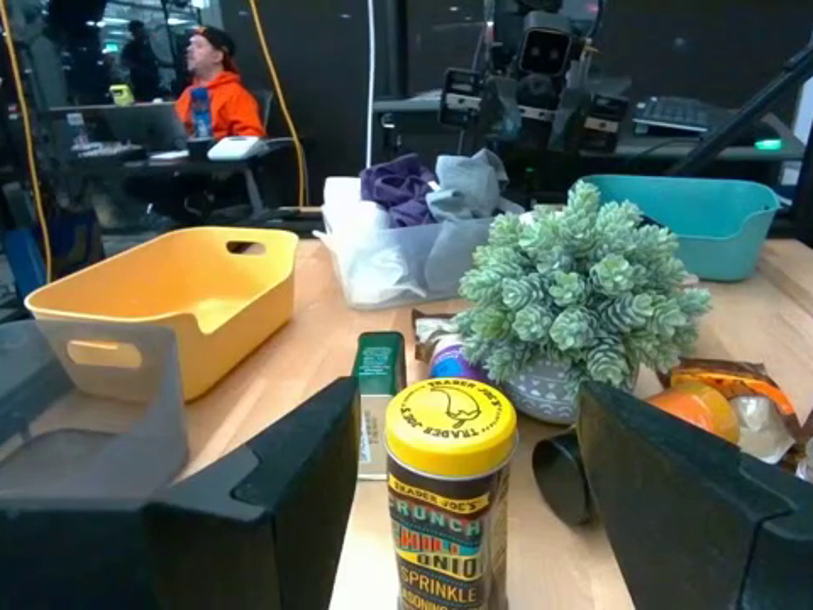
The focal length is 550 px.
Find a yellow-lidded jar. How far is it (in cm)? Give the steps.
Pixel: (449, 492)
Edge pixels: (388, 493), (507, 493)
Apparent size = 507 - 388 = 119 px
Real size ~ 4.4 cm
Depth = focal length * real size / apparent size = 550 * 4.4 / 119 = 20.3 cm
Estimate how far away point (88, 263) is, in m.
2.714
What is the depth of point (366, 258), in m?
0.543
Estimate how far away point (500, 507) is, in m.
0.207
